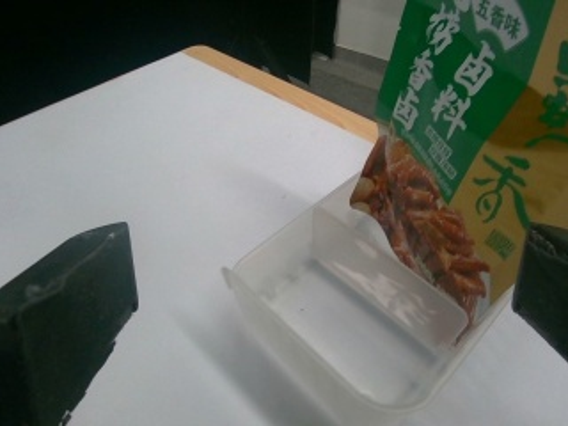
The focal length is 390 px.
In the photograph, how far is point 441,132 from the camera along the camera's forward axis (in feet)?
0.730

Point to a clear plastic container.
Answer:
(359,347)

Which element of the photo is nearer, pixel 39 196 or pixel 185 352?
pixel 185 352

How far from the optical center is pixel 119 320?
0.263ft

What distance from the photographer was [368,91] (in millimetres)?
1755

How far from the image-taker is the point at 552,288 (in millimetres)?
75

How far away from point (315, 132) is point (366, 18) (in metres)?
1.510

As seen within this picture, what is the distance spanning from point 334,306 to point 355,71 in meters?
1.773

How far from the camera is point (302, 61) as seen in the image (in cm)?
144.8

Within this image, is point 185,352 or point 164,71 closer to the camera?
point 185,352

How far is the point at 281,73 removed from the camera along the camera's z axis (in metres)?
1.539

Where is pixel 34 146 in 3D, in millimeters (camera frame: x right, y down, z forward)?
(-296, -79, 460)

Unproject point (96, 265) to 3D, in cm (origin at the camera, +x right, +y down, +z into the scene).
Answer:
(-3.5, 1.0, 7.2)

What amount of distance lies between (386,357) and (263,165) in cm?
23.4

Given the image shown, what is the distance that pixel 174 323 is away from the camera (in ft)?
0.981

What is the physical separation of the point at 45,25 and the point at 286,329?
0.956 metres

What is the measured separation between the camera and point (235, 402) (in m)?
0.259

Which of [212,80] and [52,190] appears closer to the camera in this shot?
[52,190]
